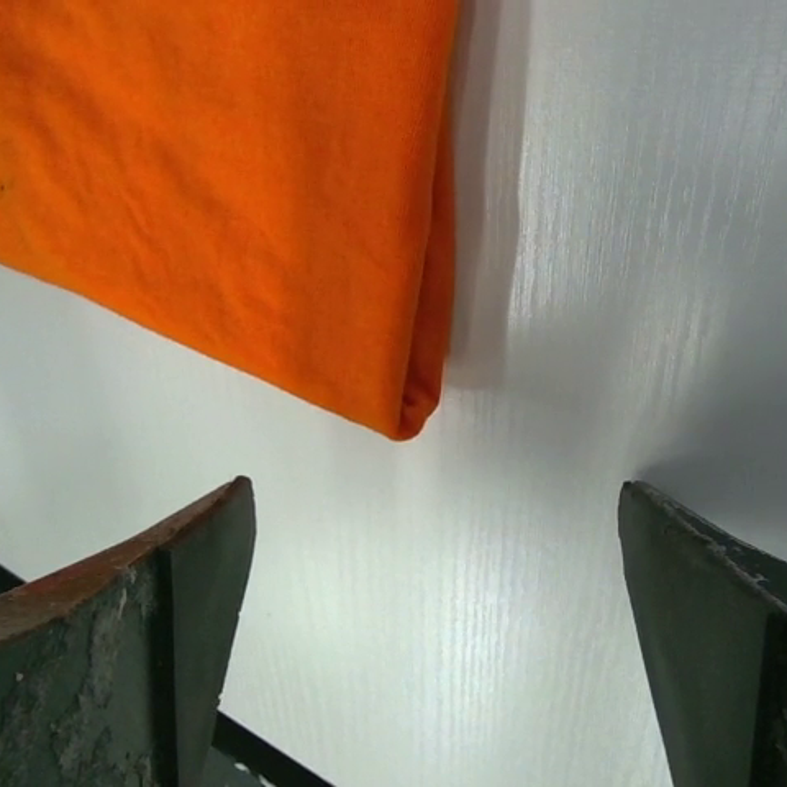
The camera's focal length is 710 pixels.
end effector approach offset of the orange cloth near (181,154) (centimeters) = 7
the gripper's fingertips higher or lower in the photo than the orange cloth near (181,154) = lower
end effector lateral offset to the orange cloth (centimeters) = 6 to the left
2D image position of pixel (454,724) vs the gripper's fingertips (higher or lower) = lower
